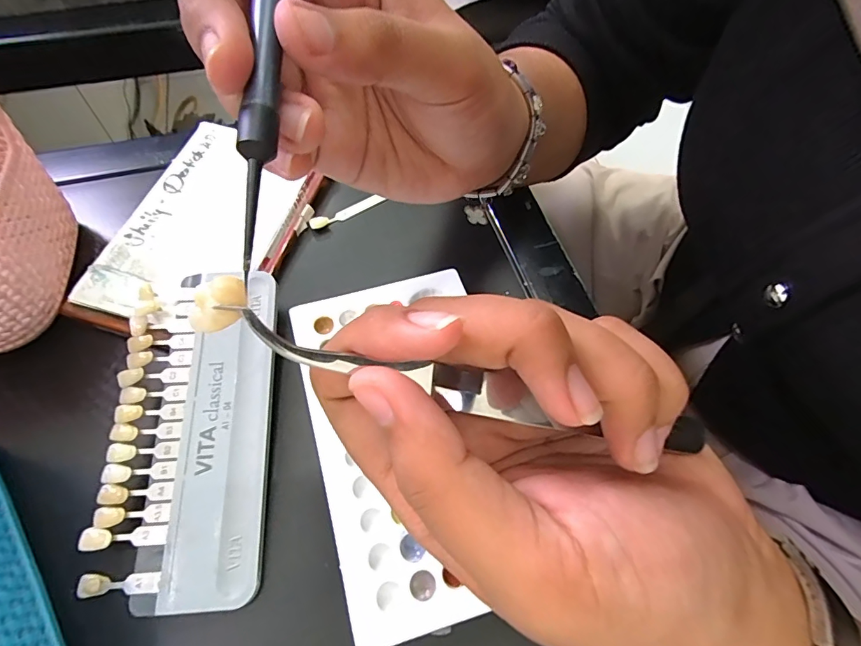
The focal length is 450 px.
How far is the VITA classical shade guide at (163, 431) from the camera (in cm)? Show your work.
Edges: (185, 286), (161, 616)
Actual size ≈ 14.6 cm
Apparent size = √((185 − 161)² + (616 − 286)²) = 331 px
Depth = focal length × actual size ÷ apparent size = 450 × 14.6 ÷ 331 = 19.8 cm
